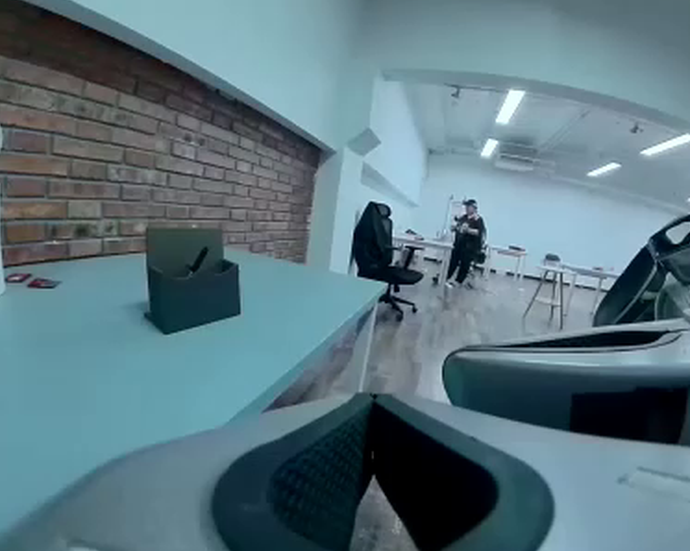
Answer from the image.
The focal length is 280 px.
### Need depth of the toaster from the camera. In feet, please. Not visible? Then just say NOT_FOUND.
NOT_FOUND

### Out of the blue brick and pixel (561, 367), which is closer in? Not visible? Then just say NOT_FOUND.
NOT_FOUND

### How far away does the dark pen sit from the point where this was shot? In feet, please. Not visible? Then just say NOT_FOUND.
1.5

